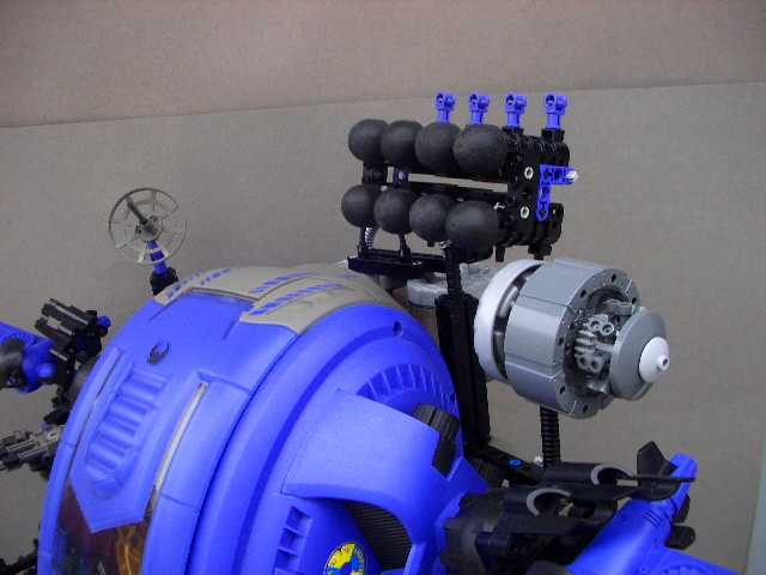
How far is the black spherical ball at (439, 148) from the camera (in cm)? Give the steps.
Endpoints: (437, 121), (437, 174)
True size ≈ 2.3 cm
Size in the image = 174 - 121 = 53 px
Focal length ≈ 770 px
Distance from the camera = focal length * true size / size in the image = 770 * 2.3 / 53 = 33.4 cm
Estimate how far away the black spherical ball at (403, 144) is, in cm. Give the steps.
Endpoints: (401, 120), (401, 168)
True size ≈ 2.3 cm
Size in the image = 168 - 120 = 48 px
Distance from the camera = focal length * true size / size in the image = 770 * 2.3 / 48 = 36.9 cm
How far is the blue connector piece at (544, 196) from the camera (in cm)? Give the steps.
Endpoints: (543, 164), (543, 222)
True size ≈ 2.4 cm
Size in the image = 222 - 164 = 58 px
Distance from the camera = focal length * true size / size in the image = 770 * 2.4 / 58 = 31.9 cm
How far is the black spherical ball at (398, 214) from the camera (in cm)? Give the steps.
Endpoints: (395, 188), (395, 234)
True size ≈ 2.2 cm
Size in the image = 234 - 188 = 46 px
Distance from the camera = focal length * true size / size in the image = 770 * 2.2 / 46 = 36.8 cm
